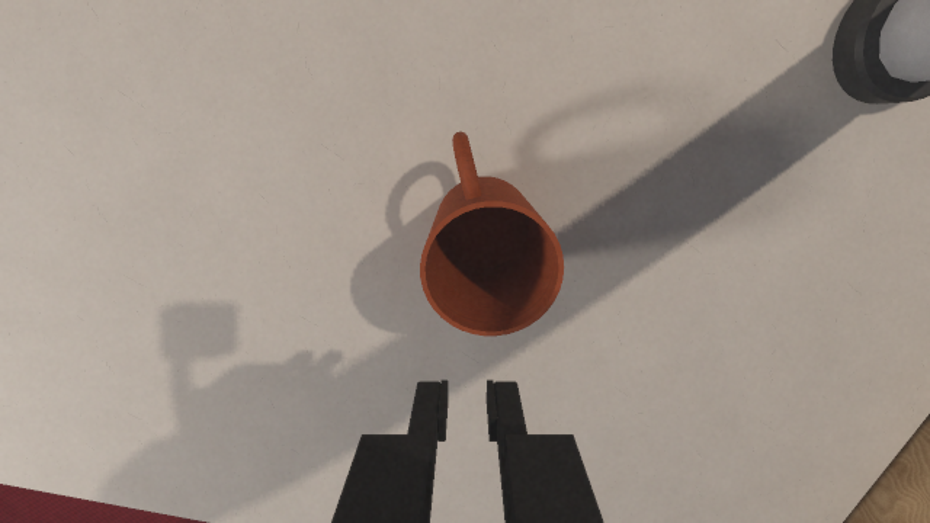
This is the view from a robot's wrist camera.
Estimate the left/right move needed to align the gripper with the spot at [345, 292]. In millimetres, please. 109 to the left
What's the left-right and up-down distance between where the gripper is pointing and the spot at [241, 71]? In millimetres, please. 168 to the left / 131 up
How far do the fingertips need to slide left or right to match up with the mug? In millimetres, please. 19 to the right
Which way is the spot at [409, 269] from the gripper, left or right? left
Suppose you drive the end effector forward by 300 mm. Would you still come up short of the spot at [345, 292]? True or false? false
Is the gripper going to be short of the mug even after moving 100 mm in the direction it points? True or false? true
